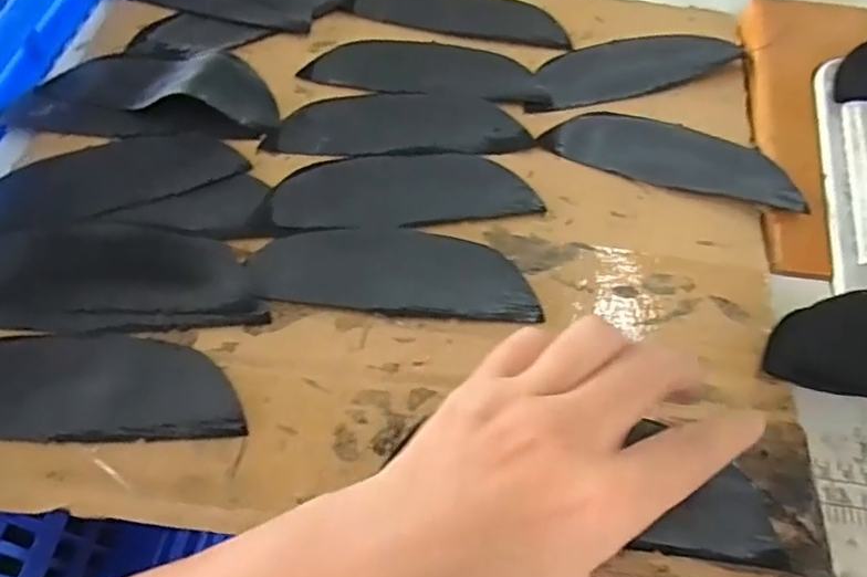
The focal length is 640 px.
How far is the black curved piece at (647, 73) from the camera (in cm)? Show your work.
Edge pixels: (536, 84), (741, 49)
Actual size ≈ 12.8 cm
Size in pixels = √((741 − 536)² + (84 − 49)²) = 208 px
Distance from the camera = focal length × actual size / size in pixels = 640 × 12.8 / 208 = 39.4 cm
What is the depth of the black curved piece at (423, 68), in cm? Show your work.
Edge pixels: (298, 71), (549, 96)
Actual size ≈ 15.1 cm
Size in pixels = √((549 − 298)² + (96 − 71)²) = 252 px
Distance from the camera = focal length × actual size / size in pixels = 640 × 15.1 / 252 = 38.3 cm
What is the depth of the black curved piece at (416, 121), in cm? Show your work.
Edge pixels: (268, 137), (528, 133)
Actual size ≈ 14.6 cm
Size in pixels = √((528 − 268)² + (137 − 133)²) = 260 px
Distance from the camera = focal length × actual size / size in pixels = 640 × 14.6 / 260 = 35.9 cm
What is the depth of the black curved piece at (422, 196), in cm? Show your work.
Edge pixels: (268, 207), (538, 196)
Actual size ≈ 14.1 cm
Size in pixels = √((538 − 268)² + (207 − 196)²) = 270 px
Distance from the camera = focal length × actual size / size in pixels = 640 × 14.1 / 270 = 33.4 cm
